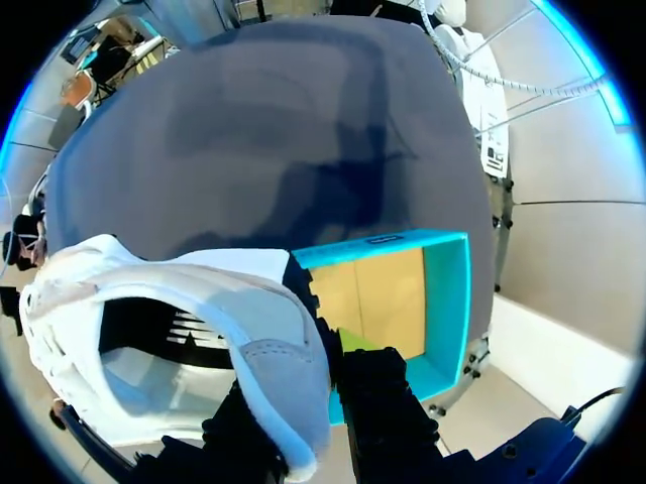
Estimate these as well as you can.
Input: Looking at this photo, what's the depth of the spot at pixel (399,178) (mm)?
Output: 384mm
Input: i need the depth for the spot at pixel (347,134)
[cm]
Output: 37.0cm
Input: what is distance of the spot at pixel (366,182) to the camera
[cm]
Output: 38.1cm
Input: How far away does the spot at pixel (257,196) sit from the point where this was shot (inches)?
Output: 14.6in
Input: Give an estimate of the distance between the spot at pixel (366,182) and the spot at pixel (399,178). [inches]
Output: 2.7in
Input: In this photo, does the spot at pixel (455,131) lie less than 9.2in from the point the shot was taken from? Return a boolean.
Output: false
